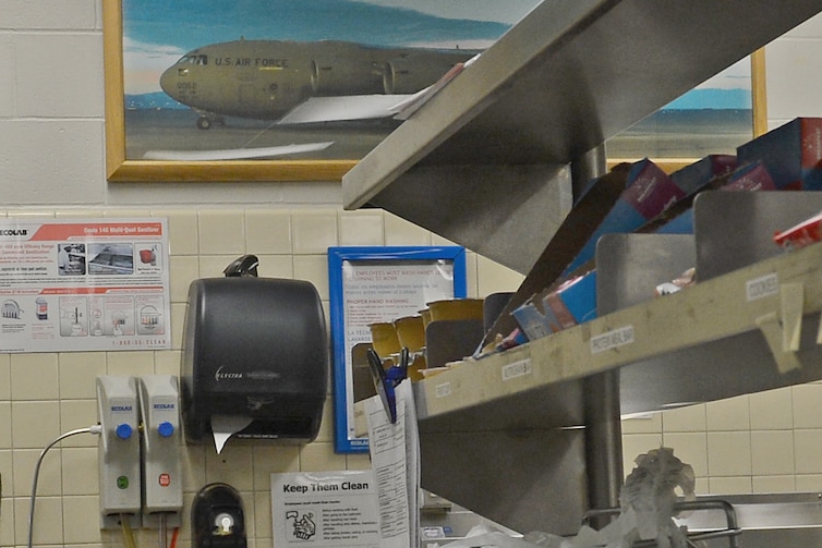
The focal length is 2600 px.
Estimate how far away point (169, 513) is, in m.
4.195
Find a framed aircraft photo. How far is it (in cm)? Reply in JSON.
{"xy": [326, 48], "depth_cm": 434.5}
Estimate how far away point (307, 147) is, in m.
4.336
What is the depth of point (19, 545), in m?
4.125
